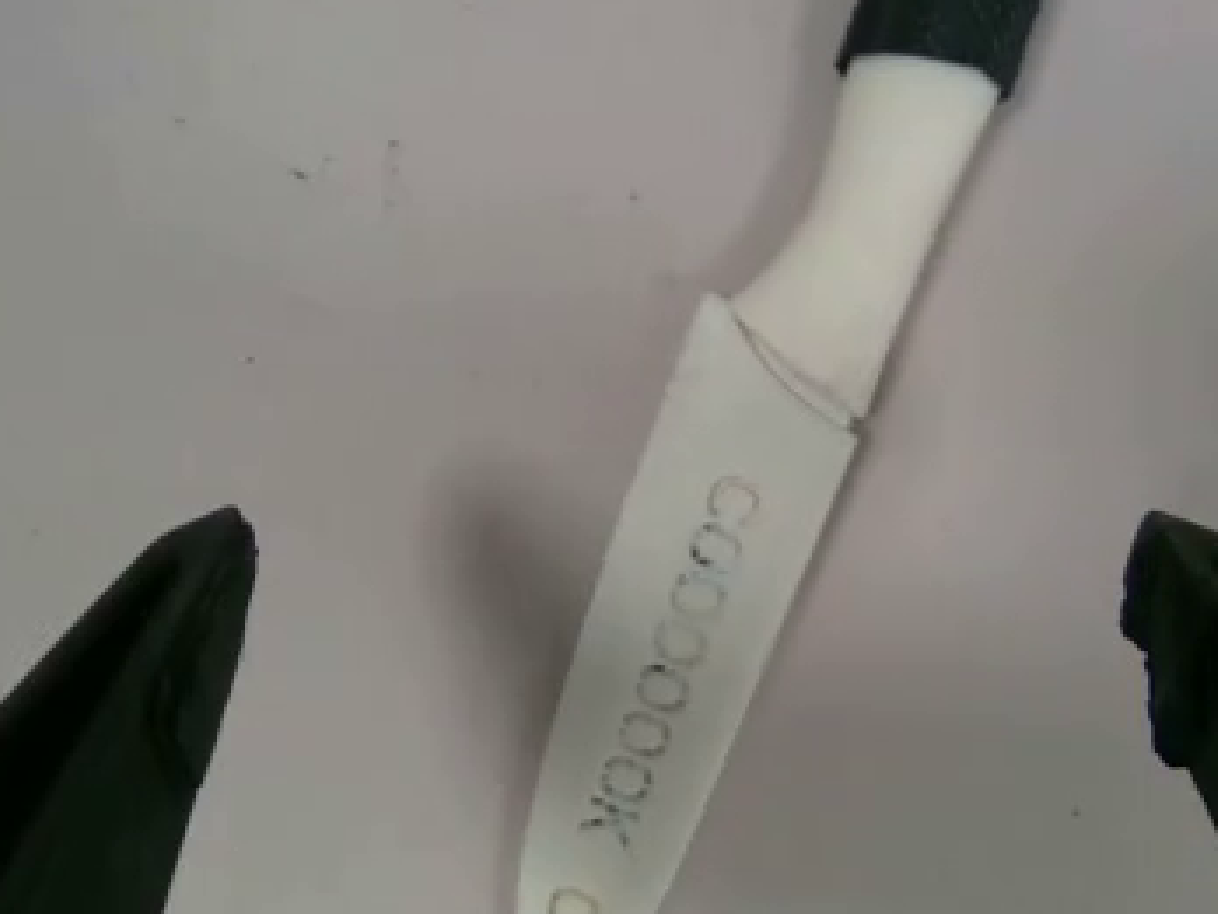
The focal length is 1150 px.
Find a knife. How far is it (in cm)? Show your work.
Position in the image: (743, 467)
Edge pixels: (649, 441), (823, 515)
Size in pixels = sqrt((823 - 649)**2 + (515 - 441)**2) = 189 px
Real size ~ 2.7 cm
Depth = focal length * real size / size in pixels = 1150 * 2.7 / 189 = 16.4 cm
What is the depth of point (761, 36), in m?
0.16
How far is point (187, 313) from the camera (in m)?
0.17
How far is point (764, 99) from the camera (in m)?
0.16
